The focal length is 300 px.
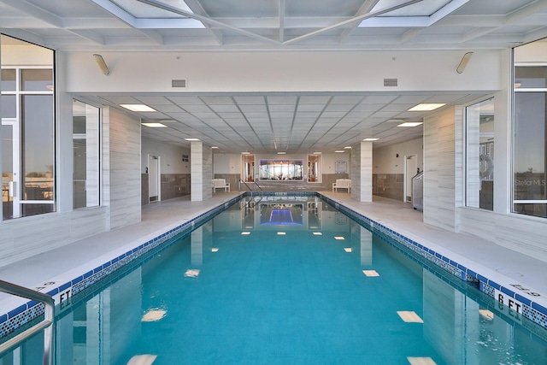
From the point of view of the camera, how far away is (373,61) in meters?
4.57

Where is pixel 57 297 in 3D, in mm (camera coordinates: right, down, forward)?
(-2044, 1093, 2814)

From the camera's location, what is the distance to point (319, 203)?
40.6ft

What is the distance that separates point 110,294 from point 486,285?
4.00 m

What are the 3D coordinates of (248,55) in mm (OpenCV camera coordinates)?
(-386, -1939, 4555)

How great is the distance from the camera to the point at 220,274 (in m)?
3.88

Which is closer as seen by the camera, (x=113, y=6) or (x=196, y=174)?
(x=113, y=6)

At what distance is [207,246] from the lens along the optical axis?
5379 mm

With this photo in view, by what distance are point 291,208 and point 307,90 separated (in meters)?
6.94

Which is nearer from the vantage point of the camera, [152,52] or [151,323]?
[151,323]

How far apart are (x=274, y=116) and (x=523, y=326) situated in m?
5.32

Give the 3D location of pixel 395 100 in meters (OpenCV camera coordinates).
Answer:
(2.11, -1.42, 5.14)

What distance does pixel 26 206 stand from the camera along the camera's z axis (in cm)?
600

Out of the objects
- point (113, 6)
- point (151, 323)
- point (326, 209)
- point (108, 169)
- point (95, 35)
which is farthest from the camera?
point (326, 209)

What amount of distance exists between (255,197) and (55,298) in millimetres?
13314

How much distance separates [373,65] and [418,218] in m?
4.25

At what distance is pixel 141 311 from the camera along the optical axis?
2850 millimetres

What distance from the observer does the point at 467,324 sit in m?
2.63

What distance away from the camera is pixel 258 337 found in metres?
2.41

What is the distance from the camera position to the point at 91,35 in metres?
3.98

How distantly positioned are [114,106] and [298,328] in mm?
5160

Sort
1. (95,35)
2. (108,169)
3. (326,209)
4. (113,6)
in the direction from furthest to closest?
(326,209)
(108,169)
(95,35)
(113,6)

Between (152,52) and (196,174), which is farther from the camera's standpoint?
(196,174)
